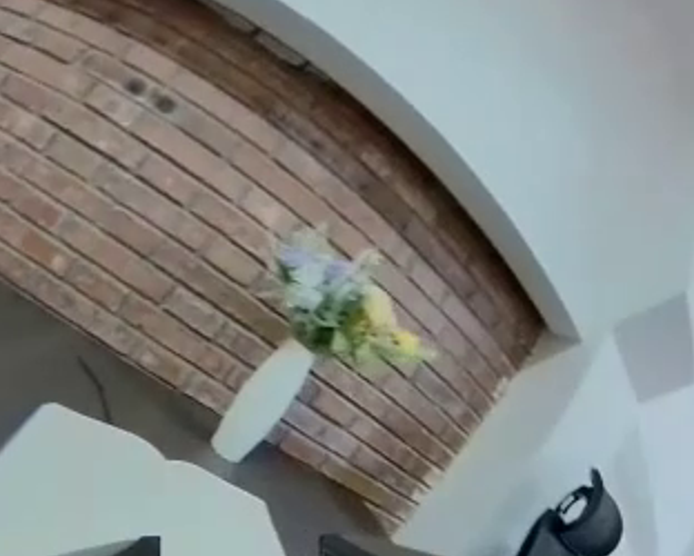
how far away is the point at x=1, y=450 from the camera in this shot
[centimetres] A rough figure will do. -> That's 14 centimetres.
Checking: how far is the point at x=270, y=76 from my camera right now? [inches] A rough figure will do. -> I'd estimate 26 inches.
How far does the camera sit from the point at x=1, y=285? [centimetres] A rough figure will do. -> I'd say 40 centimetres.
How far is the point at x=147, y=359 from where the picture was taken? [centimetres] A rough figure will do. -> The depth is 54 centimetres.
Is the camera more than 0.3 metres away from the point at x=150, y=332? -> yes
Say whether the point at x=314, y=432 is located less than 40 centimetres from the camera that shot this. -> no
